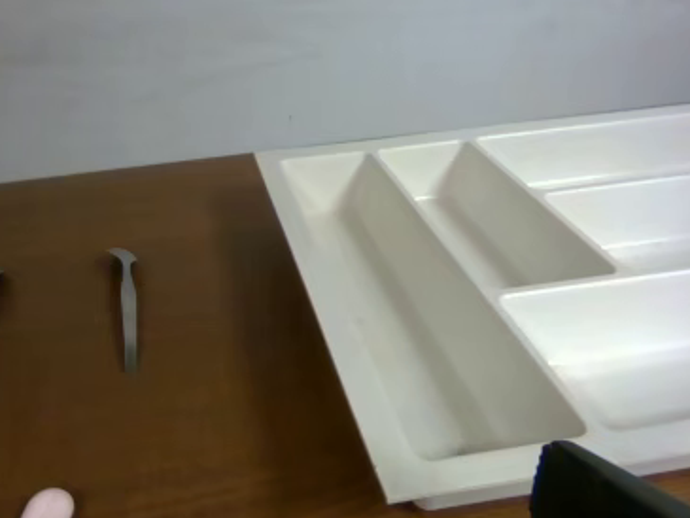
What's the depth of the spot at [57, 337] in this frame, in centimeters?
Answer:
36.9cm
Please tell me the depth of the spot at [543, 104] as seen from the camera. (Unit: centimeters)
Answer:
69.0cm
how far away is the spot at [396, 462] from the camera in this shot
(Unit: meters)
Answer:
0.244m
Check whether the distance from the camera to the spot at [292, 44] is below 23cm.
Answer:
No
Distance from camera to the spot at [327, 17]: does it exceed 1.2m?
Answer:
No
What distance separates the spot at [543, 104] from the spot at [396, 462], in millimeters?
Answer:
541mm
